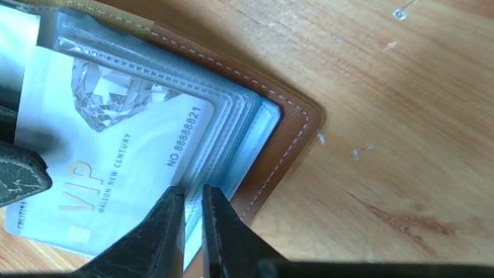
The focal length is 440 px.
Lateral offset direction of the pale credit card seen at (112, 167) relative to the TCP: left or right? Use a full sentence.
With respect to the fingers, the pale credit card seen at (112, 167) is located on the left.
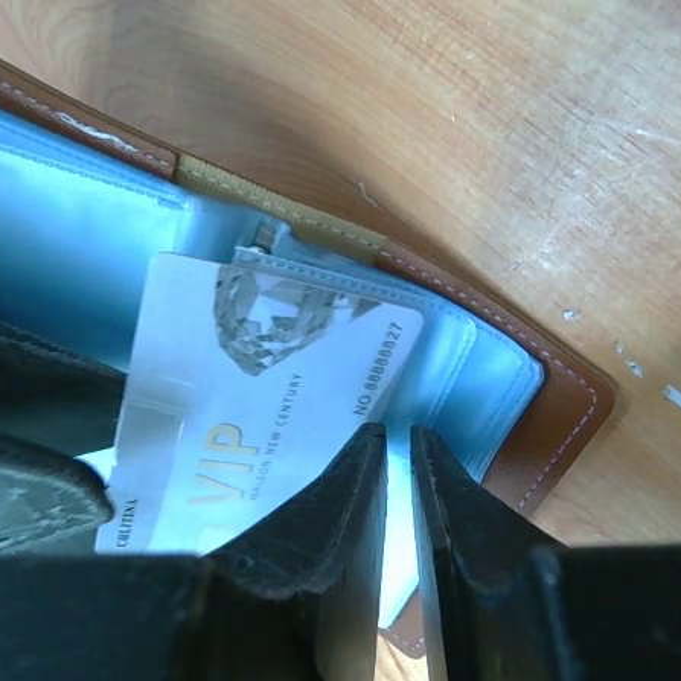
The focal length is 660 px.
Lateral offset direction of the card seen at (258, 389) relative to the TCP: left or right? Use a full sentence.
With respect to the fingers, the card seen at (258, 389) is located on the left.
